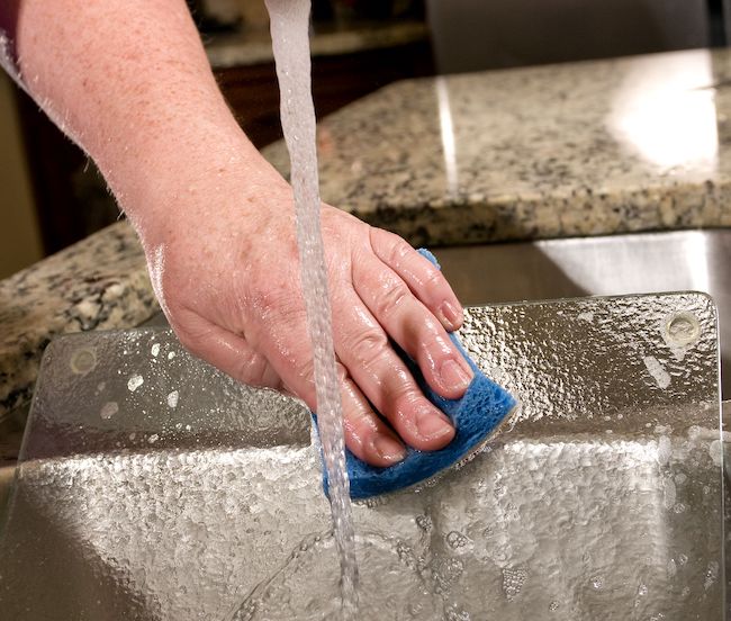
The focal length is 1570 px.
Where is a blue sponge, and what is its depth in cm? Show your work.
Pixel: (461, 447)
Edge pixels: (351, 496), (493, 381)
Apparent size = √((493 − 351)² + (496 − 381)²) = 183 px
Real size ≈ 8.5 cm
Distance = focal length × real size / apparent size = 1570 × 8.5 / 183 = 72.9 cm
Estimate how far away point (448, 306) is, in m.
0.79
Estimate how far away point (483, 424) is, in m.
0.73
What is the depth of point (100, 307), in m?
0.97
